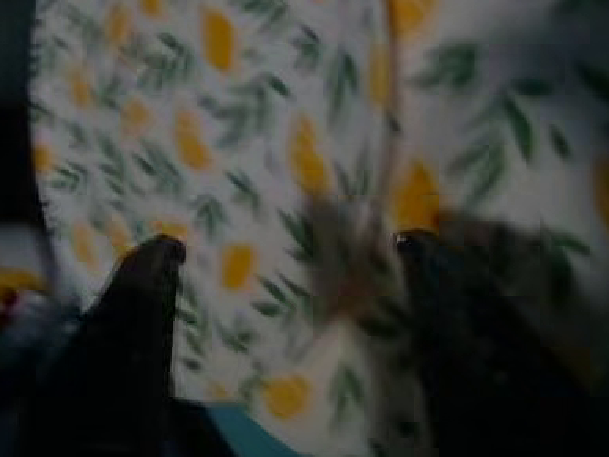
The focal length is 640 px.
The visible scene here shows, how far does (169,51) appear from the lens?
0.204 m

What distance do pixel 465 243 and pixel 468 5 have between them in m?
0.045

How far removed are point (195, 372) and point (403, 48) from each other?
0.125 metres

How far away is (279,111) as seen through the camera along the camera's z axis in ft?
0.557

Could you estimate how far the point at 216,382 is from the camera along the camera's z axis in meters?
0.199

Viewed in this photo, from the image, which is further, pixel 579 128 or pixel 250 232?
pixel 250 232

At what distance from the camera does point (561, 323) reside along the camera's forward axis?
0.111 m

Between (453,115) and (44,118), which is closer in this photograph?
(453,115)

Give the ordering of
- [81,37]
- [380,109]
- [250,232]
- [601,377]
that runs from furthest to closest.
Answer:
[81,37] → [250,232] → [380,109] → [601,377]

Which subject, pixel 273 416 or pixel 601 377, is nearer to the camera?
pixel 601 377

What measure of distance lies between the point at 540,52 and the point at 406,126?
0.103ft

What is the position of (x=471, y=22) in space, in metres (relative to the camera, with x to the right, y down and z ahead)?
(0.031, -0.038, 0.120)

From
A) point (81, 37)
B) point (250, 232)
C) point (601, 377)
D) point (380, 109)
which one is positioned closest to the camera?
point (601, 377)

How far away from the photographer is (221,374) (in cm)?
19.7

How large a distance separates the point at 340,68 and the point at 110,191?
119 mm

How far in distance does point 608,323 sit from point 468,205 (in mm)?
32

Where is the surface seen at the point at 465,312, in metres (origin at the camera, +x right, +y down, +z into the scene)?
(0.020, 0.011, 0.085)

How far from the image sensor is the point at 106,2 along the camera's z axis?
0.229m

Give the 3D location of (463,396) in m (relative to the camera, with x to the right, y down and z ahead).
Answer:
(0.018, 0.019, 0.078)

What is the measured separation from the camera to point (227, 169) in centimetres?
18.0

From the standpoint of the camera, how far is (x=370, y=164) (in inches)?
5.53

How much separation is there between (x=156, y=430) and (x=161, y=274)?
0.024 metres

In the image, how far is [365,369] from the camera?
151mm
